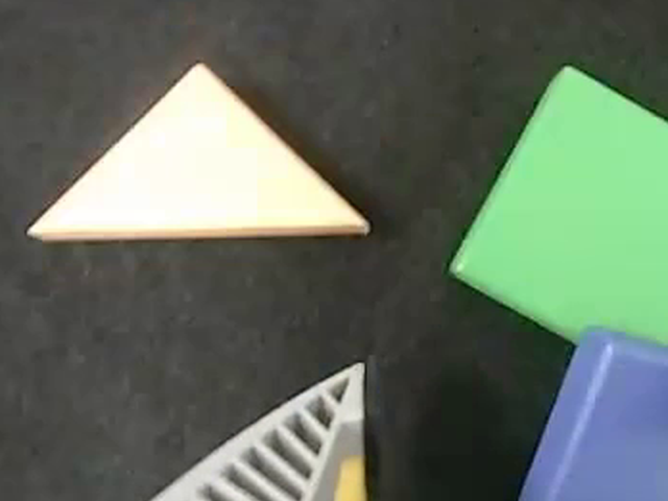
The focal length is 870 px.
**From this vantage point, how far off is the dark blue triangle at pixel (594, 490)?**
0.118 metres

**Quick one: depth of the green square at pixel (609, 208)?**
0.122 metres

**Find the depth of the light wooden triangle at pixel (198, 173).**
0.130 metres

